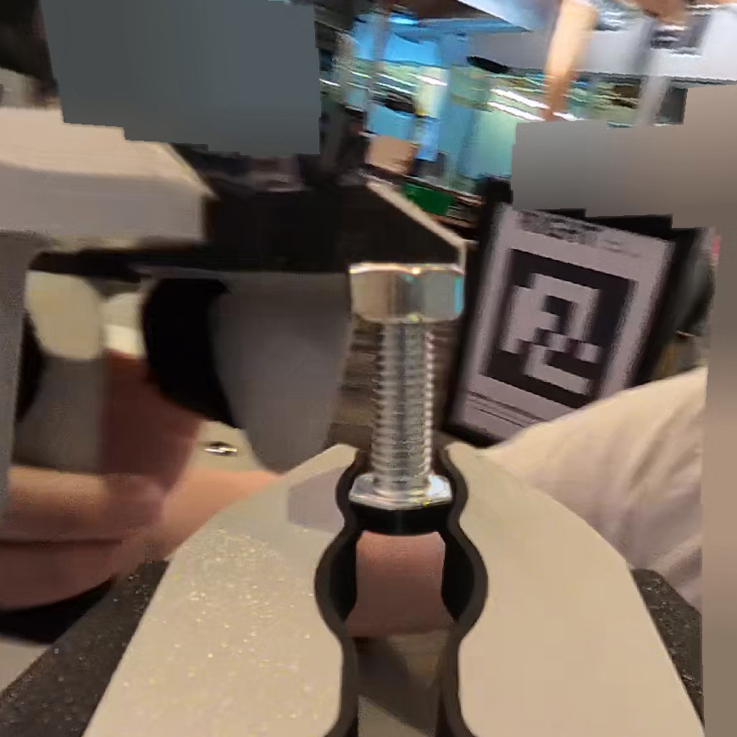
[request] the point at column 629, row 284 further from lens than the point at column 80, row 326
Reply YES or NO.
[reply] YES.
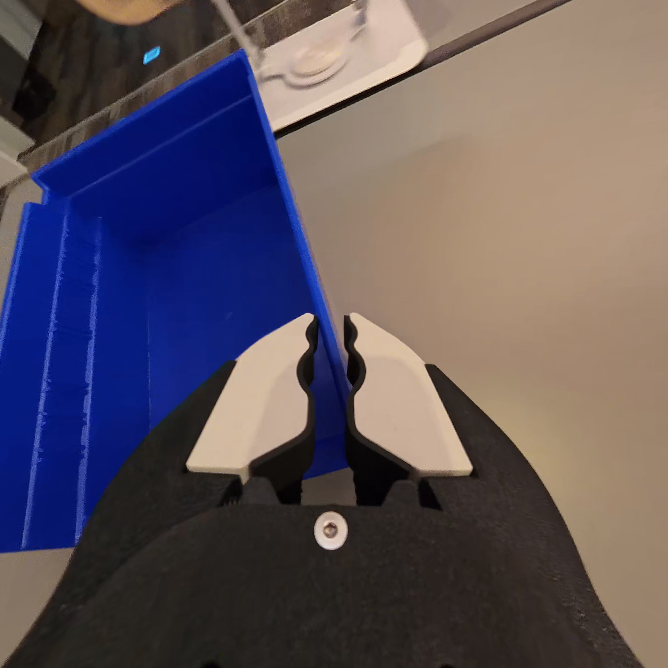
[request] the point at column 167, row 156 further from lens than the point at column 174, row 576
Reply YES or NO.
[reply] YES.
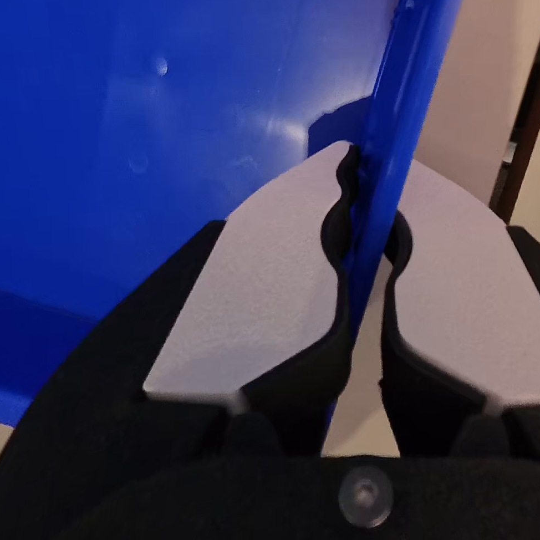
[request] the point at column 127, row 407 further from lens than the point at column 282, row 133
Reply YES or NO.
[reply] NO.
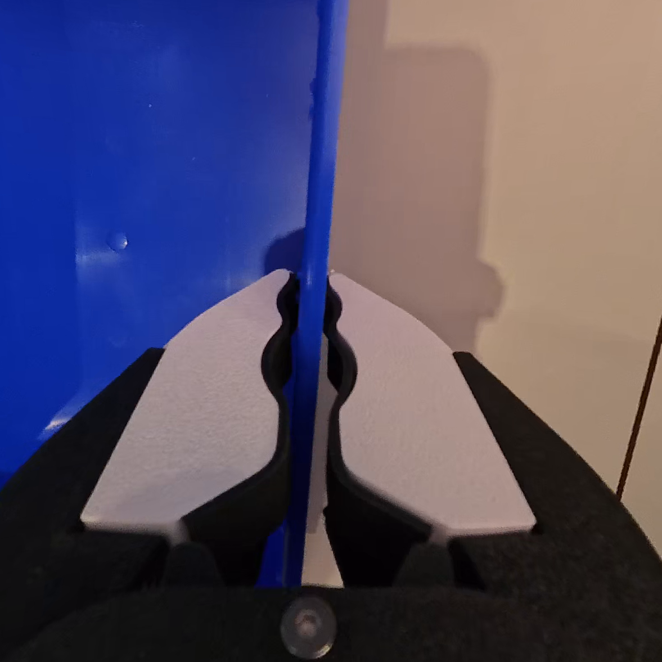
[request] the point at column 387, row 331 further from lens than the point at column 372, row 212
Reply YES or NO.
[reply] NO.
